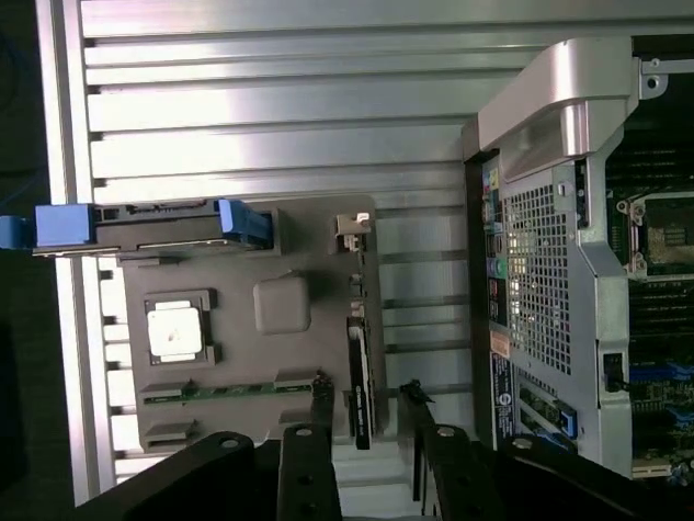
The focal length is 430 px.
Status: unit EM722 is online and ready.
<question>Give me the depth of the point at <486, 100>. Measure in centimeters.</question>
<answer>~38.1 centimeters</answer>
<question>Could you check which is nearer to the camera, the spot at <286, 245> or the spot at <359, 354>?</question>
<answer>the spot at <359, 354></answer>
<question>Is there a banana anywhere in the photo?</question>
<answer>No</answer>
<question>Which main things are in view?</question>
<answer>A grey circuit board, a slatted metal surface, an open computer case and black gripper fingers</answer>
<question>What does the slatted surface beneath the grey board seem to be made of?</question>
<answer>Metal</answer>
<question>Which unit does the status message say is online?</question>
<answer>EM722</answer>
